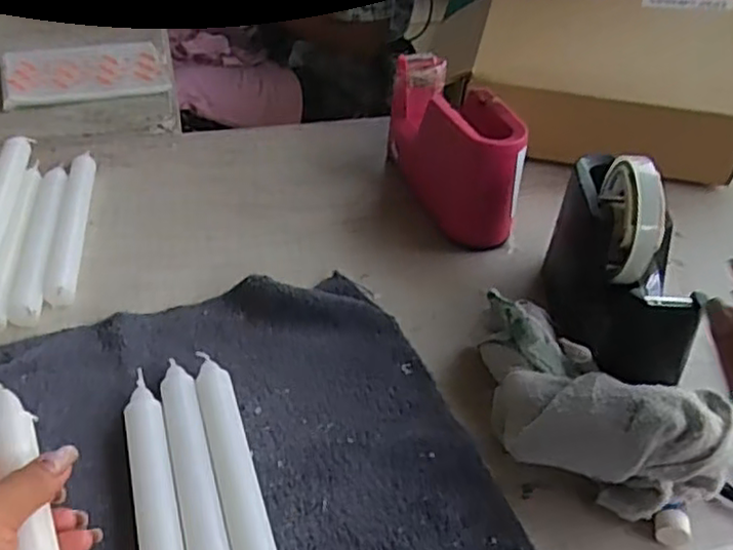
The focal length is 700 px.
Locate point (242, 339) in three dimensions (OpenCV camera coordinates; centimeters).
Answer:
(-8.9, 4.6, 49.9)

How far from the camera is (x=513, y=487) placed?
41.2 cm

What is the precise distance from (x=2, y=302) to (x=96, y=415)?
5.12 inches

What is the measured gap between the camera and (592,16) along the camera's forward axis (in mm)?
735

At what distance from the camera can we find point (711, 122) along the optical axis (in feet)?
2.17

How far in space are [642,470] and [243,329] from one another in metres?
0.28

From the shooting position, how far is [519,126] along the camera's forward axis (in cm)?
56.3

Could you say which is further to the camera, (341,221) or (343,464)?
(341,221)

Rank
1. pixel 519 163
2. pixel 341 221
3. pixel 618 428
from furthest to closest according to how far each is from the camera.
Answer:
pixel 341 221
pixel 519 163
pixel 618 428

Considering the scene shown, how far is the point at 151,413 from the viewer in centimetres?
42.2

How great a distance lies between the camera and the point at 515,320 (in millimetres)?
458

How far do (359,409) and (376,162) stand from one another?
0.33m

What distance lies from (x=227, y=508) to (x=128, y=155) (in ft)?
1.42

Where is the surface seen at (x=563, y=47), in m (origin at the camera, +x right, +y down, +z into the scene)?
(0.200, -0.231, 0.716)

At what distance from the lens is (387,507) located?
1.297ft

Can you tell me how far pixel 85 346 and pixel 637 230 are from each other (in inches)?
14.75

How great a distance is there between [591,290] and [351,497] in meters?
0.22

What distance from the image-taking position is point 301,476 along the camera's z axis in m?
0.41

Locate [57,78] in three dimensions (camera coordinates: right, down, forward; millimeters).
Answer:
(-354, -225, 787)

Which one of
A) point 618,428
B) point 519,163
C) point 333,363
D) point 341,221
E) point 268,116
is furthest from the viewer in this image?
point 268,116

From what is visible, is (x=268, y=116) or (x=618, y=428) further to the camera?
(x=268, y=116)

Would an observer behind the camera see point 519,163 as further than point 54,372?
Yes

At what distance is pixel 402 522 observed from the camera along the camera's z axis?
38.8 cm
